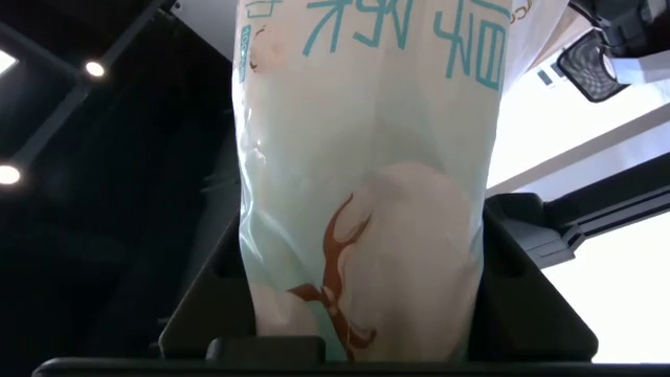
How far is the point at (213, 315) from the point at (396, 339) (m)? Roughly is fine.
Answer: 0.04 metres
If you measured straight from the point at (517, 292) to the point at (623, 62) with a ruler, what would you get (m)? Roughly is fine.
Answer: 0.53 metres
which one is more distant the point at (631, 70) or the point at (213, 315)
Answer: The point at (631, 70)
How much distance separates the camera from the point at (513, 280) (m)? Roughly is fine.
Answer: 0.08 metres
